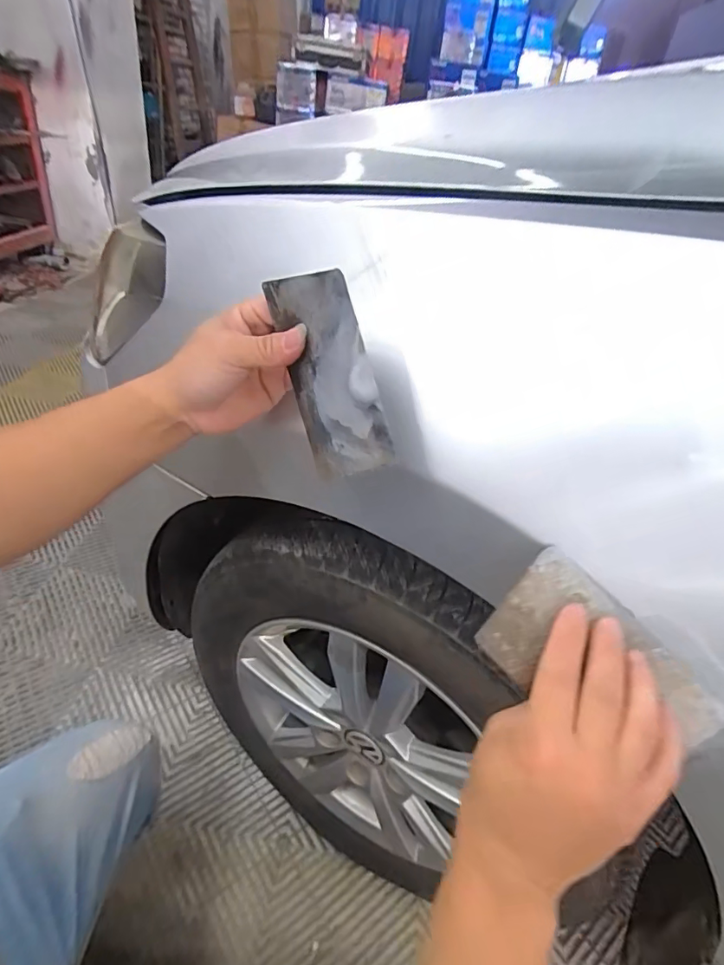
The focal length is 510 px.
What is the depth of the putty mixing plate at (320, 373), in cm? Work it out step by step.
Opposite edges: (300, 275), (358, 473)
True span ≈ 12.5 cm
Span in the image = √((358 − 300)² + (473 − 275)²) = 206 px
Depth = focal length × true span / span in the image = 510 × 12.5 / 206 = 30.9 cm
